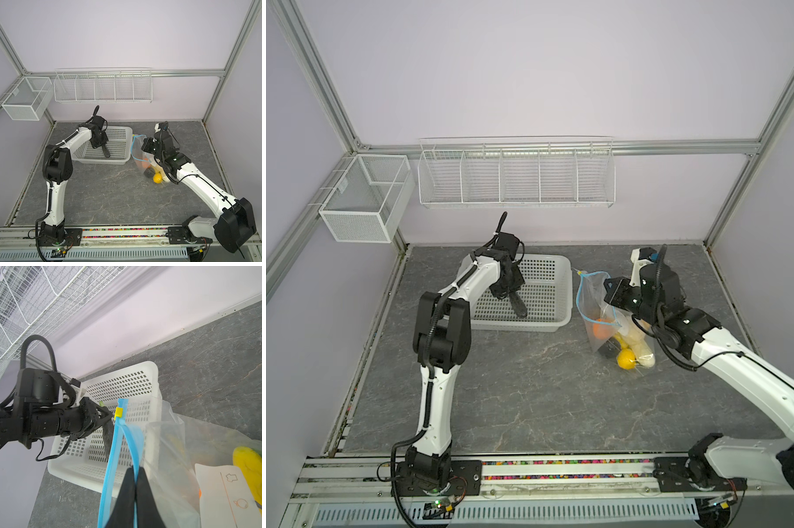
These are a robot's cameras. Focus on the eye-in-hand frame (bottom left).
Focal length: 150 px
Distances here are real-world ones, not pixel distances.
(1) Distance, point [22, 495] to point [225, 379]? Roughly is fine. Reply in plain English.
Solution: Measured point to point, point [22, 495] and point [225, 379] are 0.81 m apart.
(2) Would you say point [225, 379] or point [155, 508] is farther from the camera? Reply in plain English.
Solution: Of point [225, 379] and point [155, 508], the camera is farther from point [225, 379].
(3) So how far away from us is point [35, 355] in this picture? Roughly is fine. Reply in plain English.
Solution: The camera is separated from point [35, 355] by 0.71 m.
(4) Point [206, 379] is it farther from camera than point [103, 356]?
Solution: no
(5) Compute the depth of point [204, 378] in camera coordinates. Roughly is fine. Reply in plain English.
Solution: Along the camera's viewing axis, point [204, 378] is 0.35 m out.
